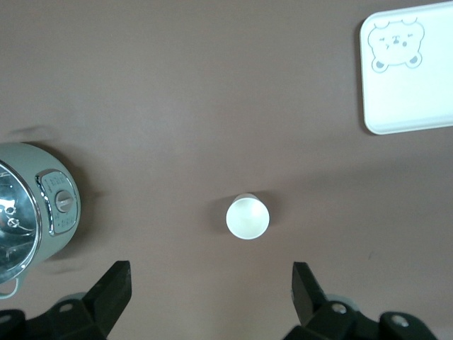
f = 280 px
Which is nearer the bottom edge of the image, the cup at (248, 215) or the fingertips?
The fingertips

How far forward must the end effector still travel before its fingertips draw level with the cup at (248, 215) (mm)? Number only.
322

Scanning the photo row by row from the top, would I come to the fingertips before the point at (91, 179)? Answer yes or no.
No

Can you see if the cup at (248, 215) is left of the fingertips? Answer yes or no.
No

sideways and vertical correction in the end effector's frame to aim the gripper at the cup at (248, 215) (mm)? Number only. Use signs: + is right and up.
(44, -42)

